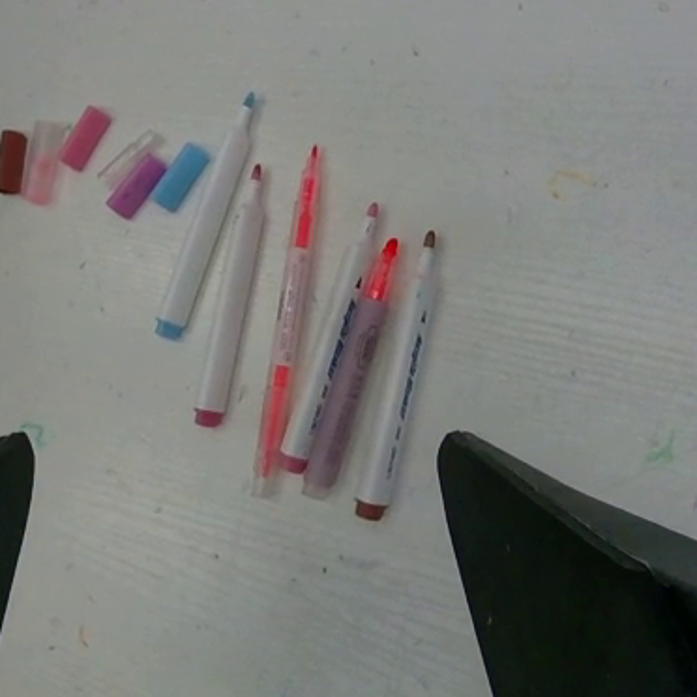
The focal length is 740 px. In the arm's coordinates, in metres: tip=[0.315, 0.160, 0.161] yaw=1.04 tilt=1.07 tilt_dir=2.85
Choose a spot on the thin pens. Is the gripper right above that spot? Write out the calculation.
Thin pens: at (283, 334)
Where the gripper would land: (383, 421)
Offset right in the picture ~ -0.039 m
Offset up in the picture ~ 0.035 m
Picture right, in the arm's axes = (cos(yaw), sin(yaw)) = (cos(1.04), sin(1.04)) = (0.506, 0.862)
Picture up, in the arm's axes = (-sin(yaw), cos(yaw)) = (-0.862, 0.506)
Move = offset right * picture right + offset up * picture up = -0.039 * (0.506, 0.862) + 0.035 * (-0.862, 0.506) = (-0.050, -0.016) m
Goal = tip + move = (0.315, 0.160) + (-0.050, -0.016) = (0.265, 0.144) m
Length of the move = sqrt((-0.050)**2 + (-0.016)**2) = 0.052 m
Lined up (within 0.02 m)? 0.052 >= 0.02, so no
